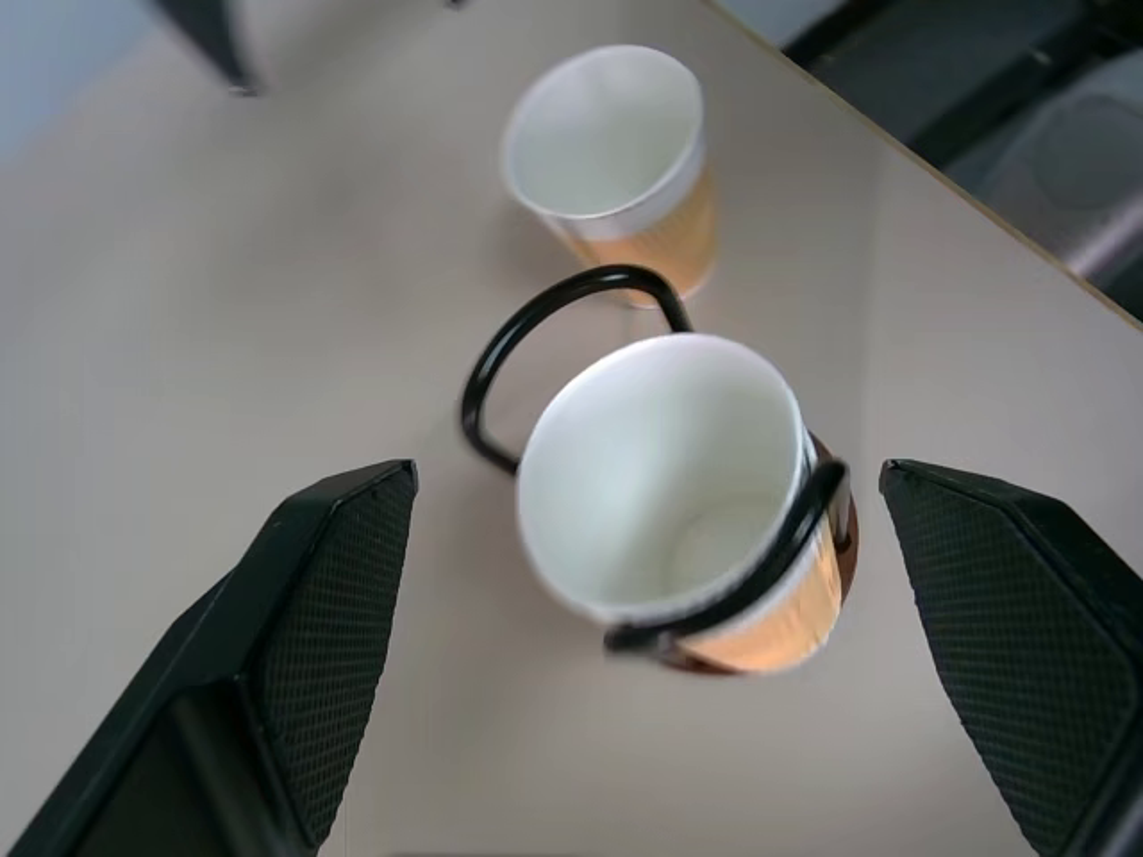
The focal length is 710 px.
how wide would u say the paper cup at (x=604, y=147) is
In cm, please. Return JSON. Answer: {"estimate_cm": 6.8}
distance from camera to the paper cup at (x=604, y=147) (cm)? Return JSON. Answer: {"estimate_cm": 26.8}
